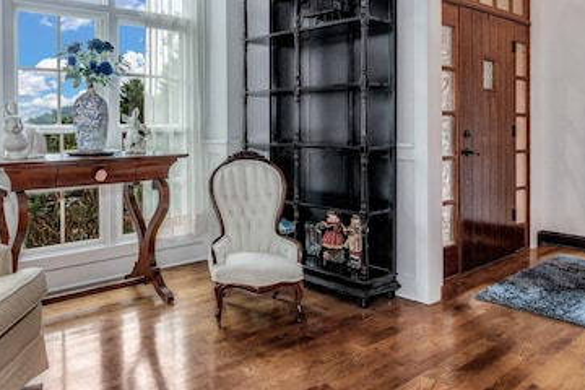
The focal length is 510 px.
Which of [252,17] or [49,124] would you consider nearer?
[49,124]

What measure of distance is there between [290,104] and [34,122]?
78.7 inches

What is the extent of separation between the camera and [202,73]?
4.25 meters

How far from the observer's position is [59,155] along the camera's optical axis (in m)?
3.22

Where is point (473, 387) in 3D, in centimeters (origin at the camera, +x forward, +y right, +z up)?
(250, 81, -86)

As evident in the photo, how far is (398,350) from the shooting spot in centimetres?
286

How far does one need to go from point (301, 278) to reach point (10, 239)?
190 cm

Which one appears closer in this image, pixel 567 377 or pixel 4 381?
pixel 4 381

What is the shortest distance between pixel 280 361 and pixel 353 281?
98 cm

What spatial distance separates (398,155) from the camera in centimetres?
362

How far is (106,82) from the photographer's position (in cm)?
319

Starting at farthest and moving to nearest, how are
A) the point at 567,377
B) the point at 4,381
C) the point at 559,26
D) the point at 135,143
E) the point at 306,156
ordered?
1. the point at 559,26
2. the point at 306,156
3. the point at 135,143
4. the point at 567,377
5. the point at 4,381

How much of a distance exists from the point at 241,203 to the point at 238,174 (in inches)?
7.9

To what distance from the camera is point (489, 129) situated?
4.49 m

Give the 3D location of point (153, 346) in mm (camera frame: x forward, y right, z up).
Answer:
(2796, -764, -816)

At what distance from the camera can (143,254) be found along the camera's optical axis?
11.7ft

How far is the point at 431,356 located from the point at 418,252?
36.3 inches

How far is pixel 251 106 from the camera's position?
4.37 metres

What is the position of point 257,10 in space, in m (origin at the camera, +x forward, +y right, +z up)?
(4.29, -0.31, 1.63)

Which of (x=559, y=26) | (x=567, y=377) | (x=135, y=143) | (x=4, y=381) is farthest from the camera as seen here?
(x=559, y=26)

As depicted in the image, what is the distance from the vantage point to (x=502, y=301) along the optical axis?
11.9 ft

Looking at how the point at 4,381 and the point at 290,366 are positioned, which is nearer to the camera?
the point at 4,381

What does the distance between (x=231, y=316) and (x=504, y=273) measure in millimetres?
2345
